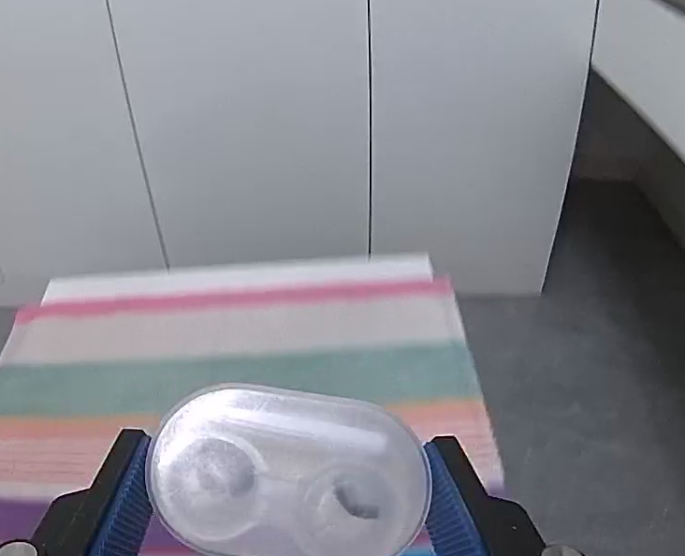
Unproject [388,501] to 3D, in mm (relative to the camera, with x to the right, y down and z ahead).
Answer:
(11, 48, 118)

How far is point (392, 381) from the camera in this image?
0.62 metres

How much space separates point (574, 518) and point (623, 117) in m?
1.30

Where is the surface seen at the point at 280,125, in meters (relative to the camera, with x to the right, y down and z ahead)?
(-0.116, -0.293, 1.081)

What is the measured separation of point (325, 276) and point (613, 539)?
2.365 feet

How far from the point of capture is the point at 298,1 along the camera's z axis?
3.023 feet

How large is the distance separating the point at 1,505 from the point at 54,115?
820 mm

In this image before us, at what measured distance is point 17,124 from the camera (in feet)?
3.38

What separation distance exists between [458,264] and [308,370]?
0.76 m

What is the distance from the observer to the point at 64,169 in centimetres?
111.1

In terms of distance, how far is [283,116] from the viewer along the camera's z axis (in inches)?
42.08

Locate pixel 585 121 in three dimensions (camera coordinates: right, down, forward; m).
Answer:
(0.785, -0.501, 1.688)

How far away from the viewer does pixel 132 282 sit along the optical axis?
2.466 feet

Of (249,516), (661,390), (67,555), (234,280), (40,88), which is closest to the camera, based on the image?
(67,555)

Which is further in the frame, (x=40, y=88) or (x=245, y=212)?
(x=245, y=212)

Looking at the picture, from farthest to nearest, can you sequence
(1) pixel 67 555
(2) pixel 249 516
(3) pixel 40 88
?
(3) pixel 40 88 → (2) pixel 249 516 → (1) pixel 67 555

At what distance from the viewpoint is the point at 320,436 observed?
0.12 metres

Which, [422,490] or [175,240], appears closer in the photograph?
[422,490]

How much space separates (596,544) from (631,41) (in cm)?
86.8

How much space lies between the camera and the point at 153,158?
3.643 ft

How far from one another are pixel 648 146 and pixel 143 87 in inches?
62.46

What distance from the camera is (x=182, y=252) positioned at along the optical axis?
1.27 meters

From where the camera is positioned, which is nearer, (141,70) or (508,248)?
(141,70)
